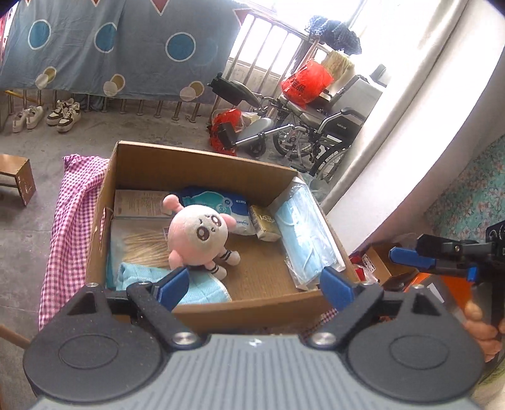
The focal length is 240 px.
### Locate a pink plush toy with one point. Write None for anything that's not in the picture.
x=197, y=235

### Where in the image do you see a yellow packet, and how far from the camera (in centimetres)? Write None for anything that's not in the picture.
x=265, y=221, 47.0cm

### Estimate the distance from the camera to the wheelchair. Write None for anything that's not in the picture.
122.0cm

